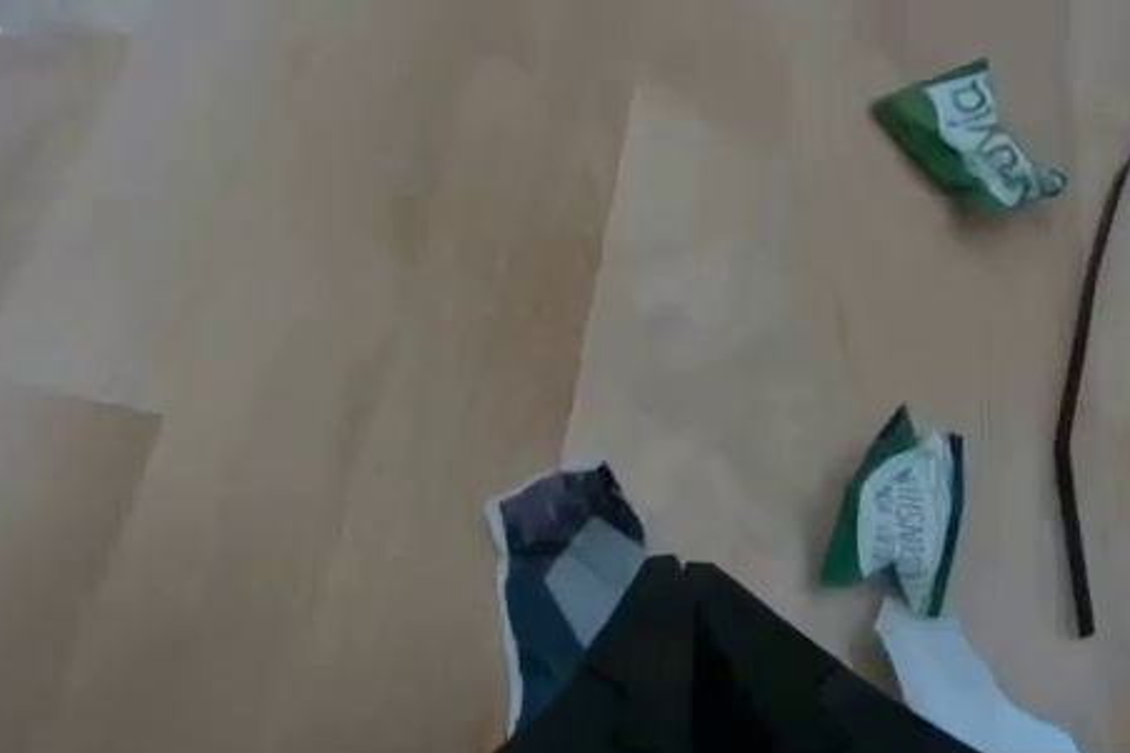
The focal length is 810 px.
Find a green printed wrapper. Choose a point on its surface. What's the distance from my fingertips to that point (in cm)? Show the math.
Where the fingertips would meet: pixel (692, 600), depth ≈ 11.0 cm
Green printed wrapper: pixel (938, 116), depth ≈ 21.9 cm
Ahead = object depth - fingertip depth = 21.9 - 11.0 = 10.9 cm
Right of the fingertips ≈ 7.7 cm
Down from the fingertips ≈ -11.2 cm
Total distance = √(ahead² + right² + down²) = √(10.9² + 7.7² + (-11.2)²) = 17.4 cm
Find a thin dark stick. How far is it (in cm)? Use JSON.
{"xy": [1121, 178], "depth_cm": 22.7}
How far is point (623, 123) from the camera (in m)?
0.214
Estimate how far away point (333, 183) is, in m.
0.197
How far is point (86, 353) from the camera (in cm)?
17.6
